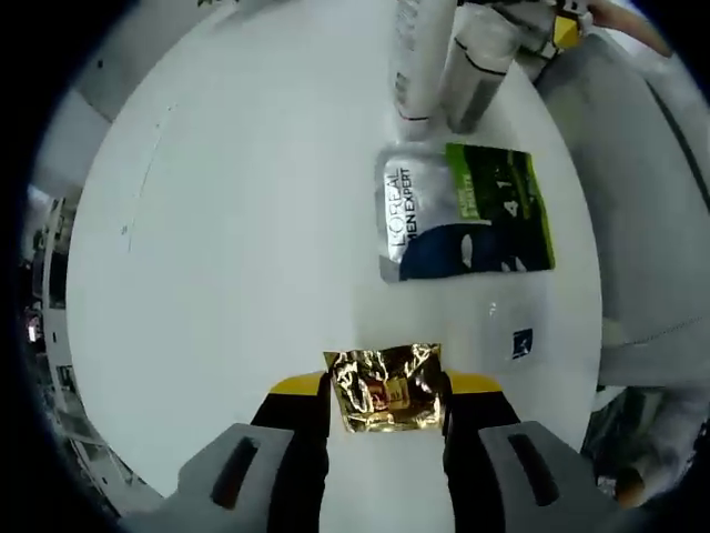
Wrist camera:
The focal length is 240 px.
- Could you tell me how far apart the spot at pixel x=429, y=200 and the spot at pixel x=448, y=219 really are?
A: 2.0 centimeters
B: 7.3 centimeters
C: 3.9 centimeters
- A: 2.0 centimeters
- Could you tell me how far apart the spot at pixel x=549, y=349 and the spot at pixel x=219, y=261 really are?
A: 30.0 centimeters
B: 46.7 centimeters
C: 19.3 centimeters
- A: 30.0 centimeters
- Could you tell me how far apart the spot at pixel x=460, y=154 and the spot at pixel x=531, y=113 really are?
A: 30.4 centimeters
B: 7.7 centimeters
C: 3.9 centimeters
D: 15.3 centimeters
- D: 15.3 centimeters
